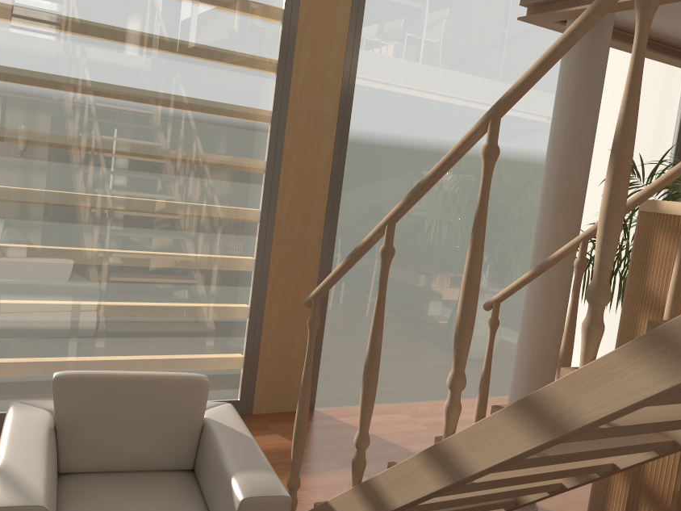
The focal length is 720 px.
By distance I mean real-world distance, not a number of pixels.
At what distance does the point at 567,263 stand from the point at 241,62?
7.19ft

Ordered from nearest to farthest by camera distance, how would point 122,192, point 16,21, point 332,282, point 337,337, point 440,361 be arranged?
point 332,282
point 16,21
point 122,192
point 337,337
point 440,361

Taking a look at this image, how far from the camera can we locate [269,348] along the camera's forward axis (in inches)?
181

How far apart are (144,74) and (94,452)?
2175 mm

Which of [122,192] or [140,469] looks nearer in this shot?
[140,469]

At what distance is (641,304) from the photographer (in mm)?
2929

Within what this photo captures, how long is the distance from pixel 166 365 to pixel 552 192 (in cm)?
242

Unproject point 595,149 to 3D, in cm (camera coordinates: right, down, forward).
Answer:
(207, -86, 586)

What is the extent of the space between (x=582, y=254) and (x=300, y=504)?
1.77 meters

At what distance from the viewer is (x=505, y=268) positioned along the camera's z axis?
219 inches

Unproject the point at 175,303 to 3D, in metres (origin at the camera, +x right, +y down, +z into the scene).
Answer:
(-0.98, 0.29, 4.22)

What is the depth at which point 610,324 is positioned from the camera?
20.7 feet

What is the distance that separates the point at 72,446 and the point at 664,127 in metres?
5.57

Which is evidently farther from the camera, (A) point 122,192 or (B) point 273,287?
(B) point 273,287

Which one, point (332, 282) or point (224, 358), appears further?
point (224, 358)

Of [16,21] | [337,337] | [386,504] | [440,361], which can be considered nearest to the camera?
[386,504]

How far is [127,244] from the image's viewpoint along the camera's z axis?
402 centimetres

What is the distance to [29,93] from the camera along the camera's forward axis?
11.9 ft

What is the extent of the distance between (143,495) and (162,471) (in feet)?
0.71

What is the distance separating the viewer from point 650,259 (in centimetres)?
289

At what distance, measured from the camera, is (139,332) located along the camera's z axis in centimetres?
414

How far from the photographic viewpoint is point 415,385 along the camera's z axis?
17.3ft

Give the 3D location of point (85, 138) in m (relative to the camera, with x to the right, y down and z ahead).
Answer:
(-1.37, -0.63, 3.81)
